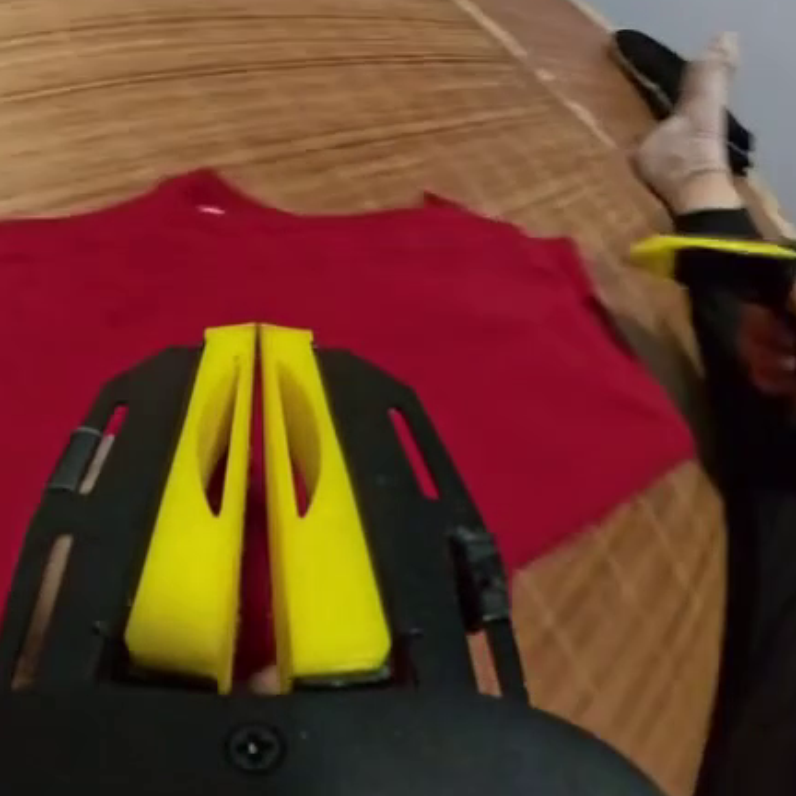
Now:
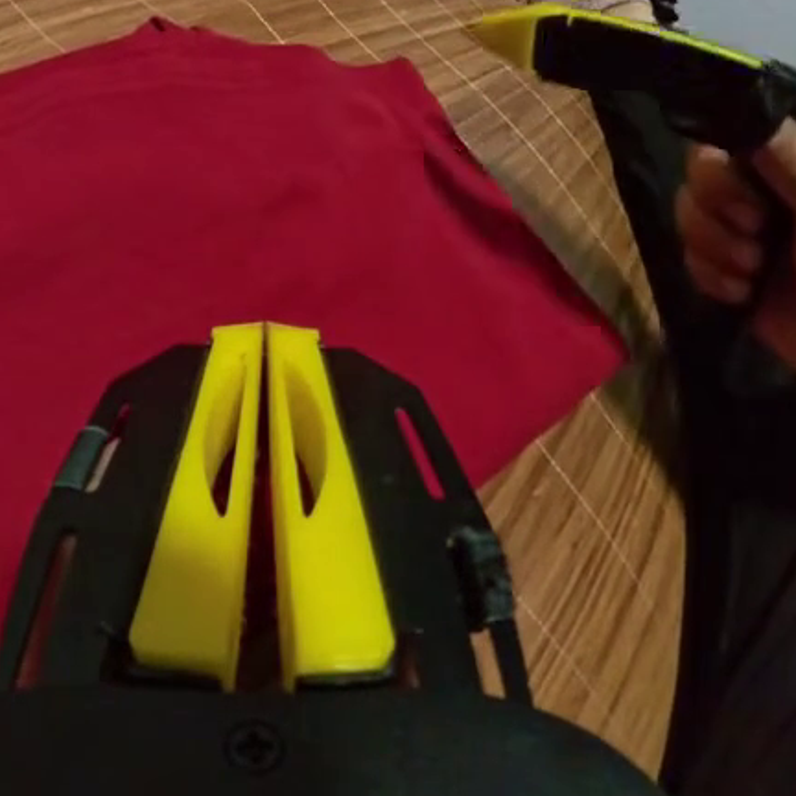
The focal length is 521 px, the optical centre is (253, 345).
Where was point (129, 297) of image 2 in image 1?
[438, 373]
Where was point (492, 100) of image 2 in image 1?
[610, 257]
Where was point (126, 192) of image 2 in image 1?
[429, 310]
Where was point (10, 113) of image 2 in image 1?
[354, 244]
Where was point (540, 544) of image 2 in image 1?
[633, 554]
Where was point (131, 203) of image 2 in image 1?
[433, 317]
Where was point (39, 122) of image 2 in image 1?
[373, 254]
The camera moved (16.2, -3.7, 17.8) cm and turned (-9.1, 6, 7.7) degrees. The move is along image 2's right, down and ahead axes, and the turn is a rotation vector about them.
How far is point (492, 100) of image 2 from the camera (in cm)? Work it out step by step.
In image 1: (610, 257)
Lens distortion: too large to triangulate
Estimated depth ≈ 45.5 cm
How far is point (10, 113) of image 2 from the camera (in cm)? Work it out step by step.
In image 1: (354, 244)
Lens distortion: too large to triangulate
Estimated depth ≈ 25.8 cm
